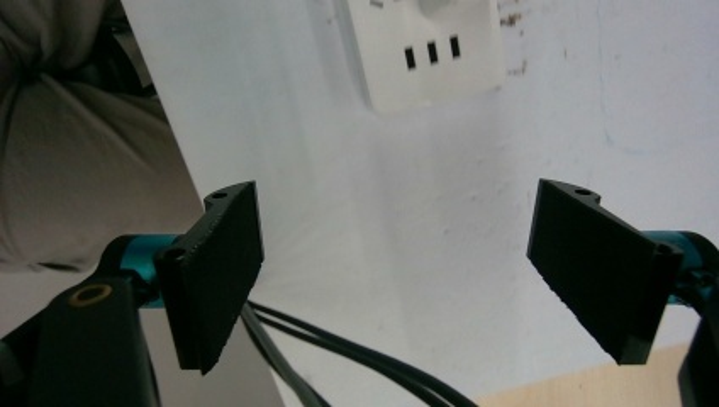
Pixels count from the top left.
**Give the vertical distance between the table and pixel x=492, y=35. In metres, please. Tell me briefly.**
Pixel x=492, y=35 is 0.028 metres above the table.

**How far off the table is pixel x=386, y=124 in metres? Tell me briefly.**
Relative to the table, the height of pixel x=386, y=124 is 0.000 metres.

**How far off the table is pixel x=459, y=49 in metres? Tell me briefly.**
Measured up from the table, pixel x=459, y=49 is at 0.028 metres.

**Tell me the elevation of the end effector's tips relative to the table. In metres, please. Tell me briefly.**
The fingertips are 0.157 metres off the table.

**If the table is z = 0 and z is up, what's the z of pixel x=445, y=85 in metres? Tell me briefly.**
Pixel x=445, y=85 is 0.028 metres above the table.

